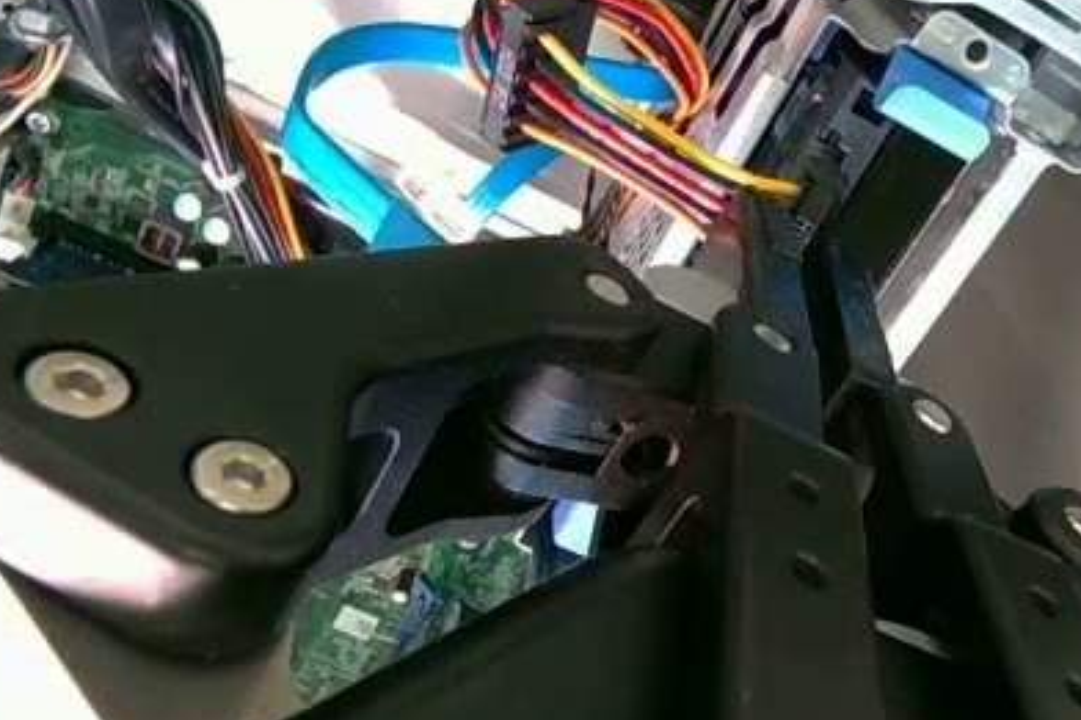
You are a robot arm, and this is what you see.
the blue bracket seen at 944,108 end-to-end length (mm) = 17
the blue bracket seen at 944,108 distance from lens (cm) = 15.1
